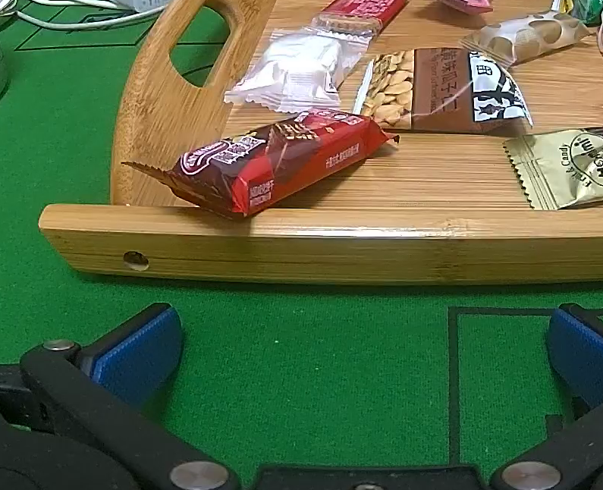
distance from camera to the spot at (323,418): 14 centimetres.
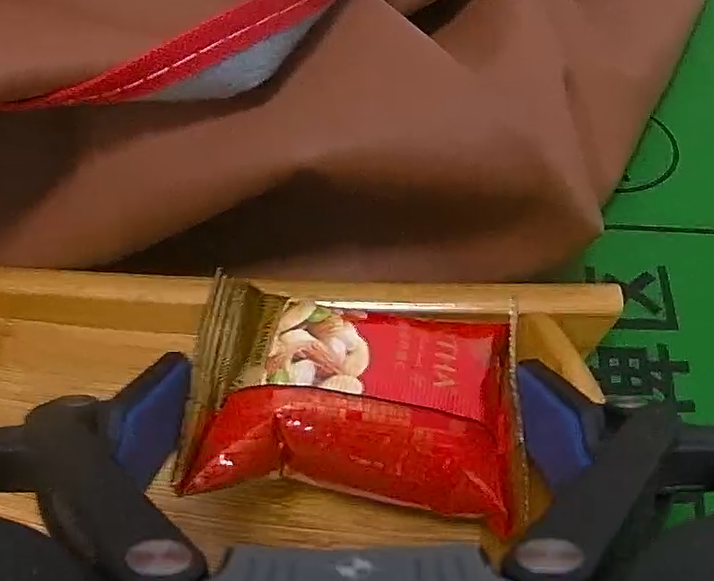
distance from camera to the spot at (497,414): 14 centimetres.
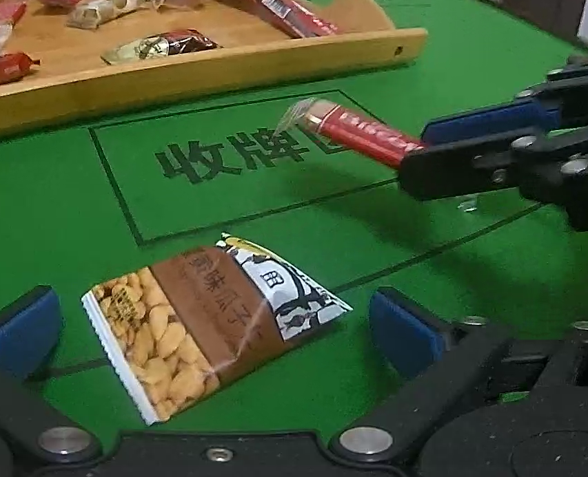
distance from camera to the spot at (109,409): 14 centimetres.
